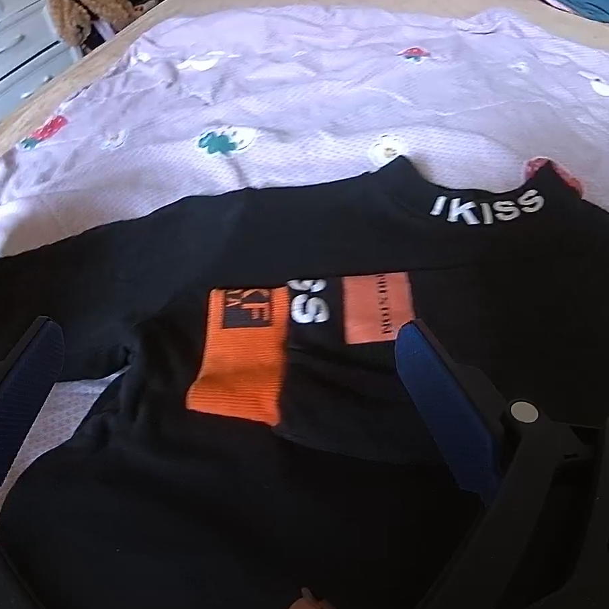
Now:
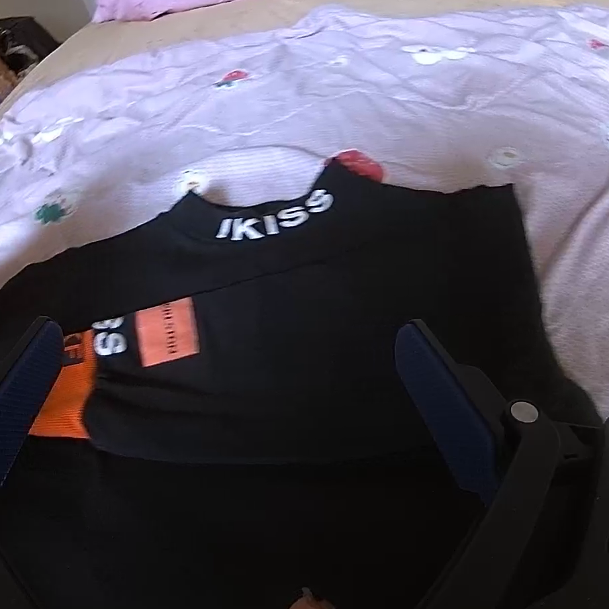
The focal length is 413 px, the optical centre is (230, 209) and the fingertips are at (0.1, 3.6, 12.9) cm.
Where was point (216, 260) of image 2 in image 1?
[425, 237]
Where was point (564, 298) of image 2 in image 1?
out of view
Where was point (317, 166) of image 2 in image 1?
[523, 165]
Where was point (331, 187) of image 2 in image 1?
[542, 190]
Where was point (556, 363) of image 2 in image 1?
out of view
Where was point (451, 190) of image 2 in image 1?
out of view
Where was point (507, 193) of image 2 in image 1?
out of view
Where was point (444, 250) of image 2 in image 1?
out of view
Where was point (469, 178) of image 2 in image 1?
out of view
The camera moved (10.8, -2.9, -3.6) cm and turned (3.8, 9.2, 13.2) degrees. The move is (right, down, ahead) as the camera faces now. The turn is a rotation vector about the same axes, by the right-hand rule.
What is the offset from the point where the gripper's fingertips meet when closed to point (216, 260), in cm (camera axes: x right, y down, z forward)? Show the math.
Match in image 1: (425, 237)
Lens distortion: too large to triangulate
Depth ≈ 31.2 cm
Right of the camera = (x - centre x) · depth / focal length = (216 - 230) · 31.2 / 413 = -1.1 cm
Down from the camera = (y - centre y) · depth / focal length = (260 - 209) · 31.2 / 413 = 3.9 cm
Offset = (right, down, depth) - fingertips = (-1.1, 3.9, 31.2) - (0.1, 3.6, 12.9) = (-1.2, 0.3, 18.3) cm
Would closing now pinch that exact spot? no
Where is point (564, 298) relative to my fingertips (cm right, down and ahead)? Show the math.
Match in image 1: out of view, so can't triangulate
Depth ≈ 19.6 cm
Right of the camera ≈ 21.5 cm
Down from the camera ≈ 5.7 cm
Offset = (right, down, depth) - fingertips = (21.5, 5.7, 19.6) - (0.1, 3.6, 12.9) = (21.4, 2.1, 6.7) cm
Would closing now pinch that exact spot? no
